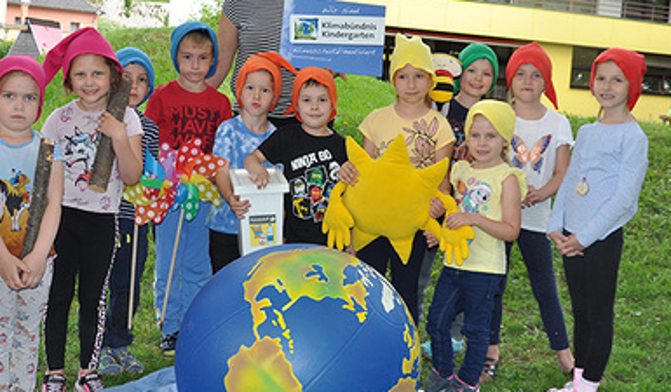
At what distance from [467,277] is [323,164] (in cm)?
116

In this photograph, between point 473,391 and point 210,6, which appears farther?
point 210,6

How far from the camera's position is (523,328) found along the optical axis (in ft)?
21.7

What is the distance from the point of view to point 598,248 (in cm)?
456

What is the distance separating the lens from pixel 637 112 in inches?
1118

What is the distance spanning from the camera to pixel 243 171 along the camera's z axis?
4.46 m

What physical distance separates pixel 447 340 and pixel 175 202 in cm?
202

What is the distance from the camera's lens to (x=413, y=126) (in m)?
4.70

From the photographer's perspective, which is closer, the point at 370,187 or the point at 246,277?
the point at 246,277

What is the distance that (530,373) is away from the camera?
5.54 metres

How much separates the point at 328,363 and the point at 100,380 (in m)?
2.11

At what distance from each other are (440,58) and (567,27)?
76.2ft

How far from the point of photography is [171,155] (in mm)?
4897

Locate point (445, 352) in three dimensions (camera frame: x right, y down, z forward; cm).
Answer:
(72, 103, 484)

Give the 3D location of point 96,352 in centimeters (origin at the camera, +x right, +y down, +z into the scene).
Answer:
(-146, 96, 445)

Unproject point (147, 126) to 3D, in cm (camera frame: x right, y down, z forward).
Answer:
(-121, -45, 470)

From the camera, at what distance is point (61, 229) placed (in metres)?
4.17

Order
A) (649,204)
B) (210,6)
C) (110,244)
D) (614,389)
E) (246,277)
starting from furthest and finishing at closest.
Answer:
(210,6) > (649,204) > (614,389) > (110,244) > (246,277)

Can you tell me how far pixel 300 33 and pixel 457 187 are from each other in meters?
1.45

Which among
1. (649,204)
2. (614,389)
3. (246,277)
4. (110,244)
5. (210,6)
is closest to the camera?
(246,277)

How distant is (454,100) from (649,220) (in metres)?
5.39

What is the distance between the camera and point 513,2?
88.9ft

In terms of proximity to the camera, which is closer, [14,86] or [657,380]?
[14,86]
